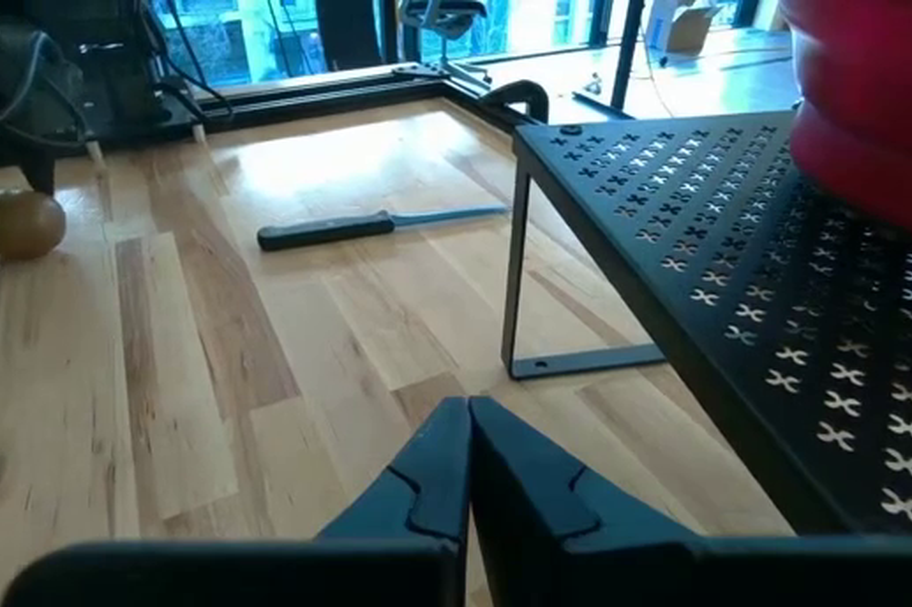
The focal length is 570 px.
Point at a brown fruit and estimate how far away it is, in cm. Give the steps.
Position in the image: (14, 221)
Endpoints: (14, 191), (14, 258)
Apparent span = 258 − 191 = 67 px
Actual span ≈ 5.0 cm
Depth = focal length × actual span ÷ apparent span = 570 × 5.0 ÷ 67 = 42.5 cm
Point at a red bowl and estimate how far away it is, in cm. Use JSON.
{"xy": [881, 143], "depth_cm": 15.3}
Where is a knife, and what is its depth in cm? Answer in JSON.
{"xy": [277, 237], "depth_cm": 43.7}
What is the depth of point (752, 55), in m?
4.122
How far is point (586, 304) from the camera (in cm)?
37.9
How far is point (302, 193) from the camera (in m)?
0.523
